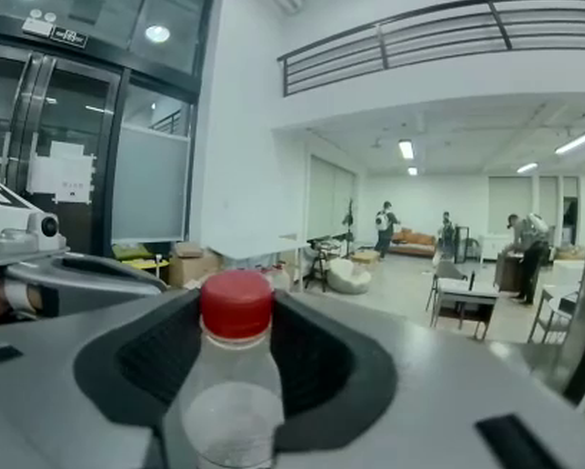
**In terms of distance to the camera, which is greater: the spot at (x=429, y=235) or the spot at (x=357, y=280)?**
The spot at (x=429, y=235)

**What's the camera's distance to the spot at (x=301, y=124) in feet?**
9.0 ft

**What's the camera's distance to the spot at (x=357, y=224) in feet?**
23.1 ft

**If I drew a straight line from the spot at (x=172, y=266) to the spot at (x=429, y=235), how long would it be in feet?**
23.3 ft

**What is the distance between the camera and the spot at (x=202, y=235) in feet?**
7.5 ft

